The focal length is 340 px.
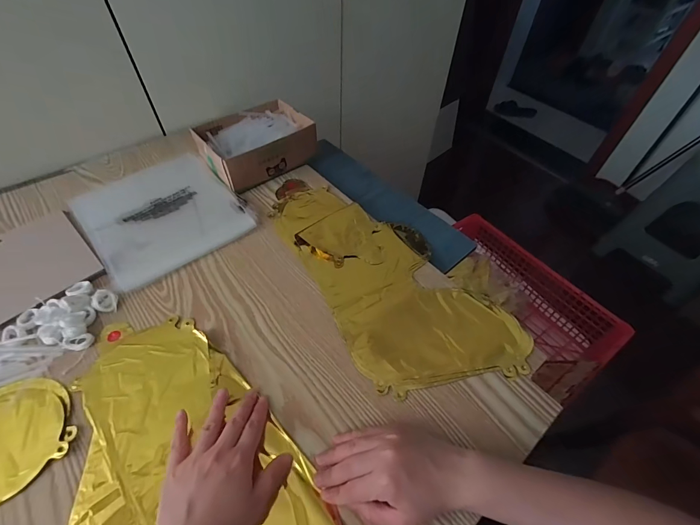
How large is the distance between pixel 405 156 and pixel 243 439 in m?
1.474

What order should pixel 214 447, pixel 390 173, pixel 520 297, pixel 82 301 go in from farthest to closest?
pixel 390 173, pixel 520 297, pixel 82 301, pixel 214 447

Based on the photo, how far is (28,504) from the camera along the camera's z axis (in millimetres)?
320

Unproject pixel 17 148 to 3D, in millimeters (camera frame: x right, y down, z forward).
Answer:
(-567, -195, 585)

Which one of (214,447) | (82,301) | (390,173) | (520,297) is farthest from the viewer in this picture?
(390,173)

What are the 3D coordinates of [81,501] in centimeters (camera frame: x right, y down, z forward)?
(-25.2, 22.4, 32.1)

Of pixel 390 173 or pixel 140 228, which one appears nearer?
pixel 140 228

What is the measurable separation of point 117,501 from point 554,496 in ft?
1.317

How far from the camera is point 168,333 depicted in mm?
429

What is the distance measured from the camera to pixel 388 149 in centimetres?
165.2

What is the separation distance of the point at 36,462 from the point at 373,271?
41.9cm

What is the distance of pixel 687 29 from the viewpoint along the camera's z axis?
51.74 inches

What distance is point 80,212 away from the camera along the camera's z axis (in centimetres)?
54.2

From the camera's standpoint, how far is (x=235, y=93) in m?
0.982

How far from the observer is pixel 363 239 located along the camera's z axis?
0.530 metres

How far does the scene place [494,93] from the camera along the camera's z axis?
2.410m

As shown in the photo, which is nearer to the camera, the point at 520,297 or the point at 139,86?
the point at 139,86

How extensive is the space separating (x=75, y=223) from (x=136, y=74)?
11.70 inches

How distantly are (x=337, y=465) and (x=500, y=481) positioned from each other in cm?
15.0

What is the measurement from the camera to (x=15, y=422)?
35.8 centimetres

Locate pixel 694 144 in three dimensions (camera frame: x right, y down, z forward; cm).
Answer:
(135.6, -46.4, 135.0)

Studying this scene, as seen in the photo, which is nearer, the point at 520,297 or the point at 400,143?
the point at 520,297

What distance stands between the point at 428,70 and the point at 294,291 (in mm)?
1208
